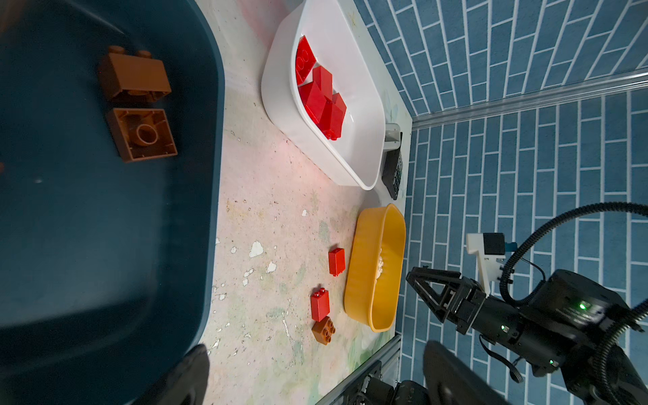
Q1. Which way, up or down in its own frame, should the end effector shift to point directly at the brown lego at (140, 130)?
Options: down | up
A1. up

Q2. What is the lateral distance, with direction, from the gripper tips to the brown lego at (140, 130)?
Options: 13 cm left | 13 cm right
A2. 13 cm left

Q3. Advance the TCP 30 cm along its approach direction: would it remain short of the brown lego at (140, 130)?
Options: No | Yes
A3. No

